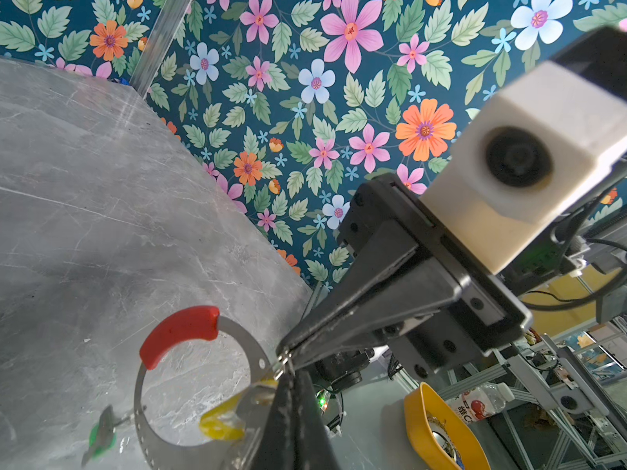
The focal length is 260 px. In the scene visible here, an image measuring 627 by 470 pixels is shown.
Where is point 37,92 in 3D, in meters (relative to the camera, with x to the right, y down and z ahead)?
(-0.489, -0.238, 0.436)

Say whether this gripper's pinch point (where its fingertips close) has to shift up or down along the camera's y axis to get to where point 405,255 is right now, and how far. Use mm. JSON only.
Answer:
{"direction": "up", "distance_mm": 43}

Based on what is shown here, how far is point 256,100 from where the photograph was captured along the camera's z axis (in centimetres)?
66.5

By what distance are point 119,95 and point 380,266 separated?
76.1cm

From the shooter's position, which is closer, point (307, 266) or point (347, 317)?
point (347, 317)

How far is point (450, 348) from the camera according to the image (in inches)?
5.76

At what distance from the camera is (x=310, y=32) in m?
0.60

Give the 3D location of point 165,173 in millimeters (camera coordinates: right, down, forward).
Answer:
(-325, -125, 555)

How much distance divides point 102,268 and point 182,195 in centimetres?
24.6

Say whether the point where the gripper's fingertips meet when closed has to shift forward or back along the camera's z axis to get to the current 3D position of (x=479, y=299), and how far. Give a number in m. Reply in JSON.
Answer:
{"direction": "forward", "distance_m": 0.039}

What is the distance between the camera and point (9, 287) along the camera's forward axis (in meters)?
0.26

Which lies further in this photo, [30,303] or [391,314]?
[30,303]

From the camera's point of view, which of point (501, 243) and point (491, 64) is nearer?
point (501, 243)

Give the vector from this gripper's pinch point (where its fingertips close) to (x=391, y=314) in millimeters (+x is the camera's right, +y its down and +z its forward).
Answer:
(40, -20, 23)

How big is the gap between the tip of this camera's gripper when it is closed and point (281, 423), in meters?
0.03

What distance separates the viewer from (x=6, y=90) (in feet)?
1.29

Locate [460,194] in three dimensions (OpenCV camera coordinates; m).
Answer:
(0.068, -0.017, 0.127)

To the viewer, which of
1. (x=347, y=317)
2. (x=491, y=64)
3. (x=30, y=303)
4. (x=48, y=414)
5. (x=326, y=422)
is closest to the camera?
(x=326, y=422)

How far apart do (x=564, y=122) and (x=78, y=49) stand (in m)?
0.81

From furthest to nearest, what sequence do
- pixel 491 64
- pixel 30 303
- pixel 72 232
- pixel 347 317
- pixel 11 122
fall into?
1. pixel 491 64
2. pixel 11 122
3. pixel 72 232
4. pixel 30 303
5. pixel 347 317

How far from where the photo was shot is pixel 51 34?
483 millimetres

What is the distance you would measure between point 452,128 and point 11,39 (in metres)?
0.86

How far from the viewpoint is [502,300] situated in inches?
5.12

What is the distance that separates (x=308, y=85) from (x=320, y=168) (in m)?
0.18

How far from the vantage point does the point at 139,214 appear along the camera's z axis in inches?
17.35

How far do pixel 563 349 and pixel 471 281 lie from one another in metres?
0.53

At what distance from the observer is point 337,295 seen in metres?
0.12
